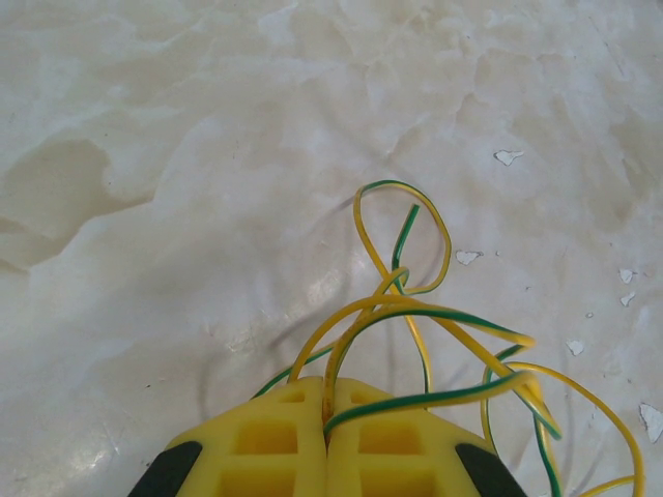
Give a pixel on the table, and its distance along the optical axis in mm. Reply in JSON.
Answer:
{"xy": [156, 124], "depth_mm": 119}

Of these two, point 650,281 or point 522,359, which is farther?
point 650,281

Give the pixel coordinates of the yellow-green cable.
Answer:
(448,250)

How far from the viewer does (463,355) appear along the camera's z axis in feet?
0.433

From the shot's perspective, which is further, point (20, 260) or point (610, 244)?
point (610, 244)

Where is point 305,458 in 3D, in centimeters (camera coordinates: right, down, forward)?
(-0.3, 3.1, 6.1)

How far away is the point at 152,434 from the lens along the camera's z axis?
97mm

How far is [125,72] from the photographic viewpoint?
0.120 meters

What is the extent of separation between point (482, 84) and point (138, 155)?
141 mm

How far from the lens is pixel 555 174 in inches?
6.80

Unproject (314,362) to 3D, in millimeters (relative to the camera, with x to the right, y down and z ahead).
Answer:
(-3, 31, 115)

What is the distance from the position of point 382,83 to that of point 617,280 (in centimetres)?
12.6

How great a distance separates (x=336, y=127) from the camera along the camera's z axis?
0.141 m

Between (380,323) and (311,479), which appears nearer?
(311,479)

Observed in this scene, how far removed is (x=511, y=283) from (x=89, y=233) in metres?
0.136

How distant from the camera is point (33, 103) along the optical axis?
4.28 inches

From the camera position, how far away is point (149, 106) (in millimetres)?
120

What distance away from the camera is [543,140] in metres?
0.177

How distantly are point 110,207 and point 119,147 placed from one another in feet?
0.060
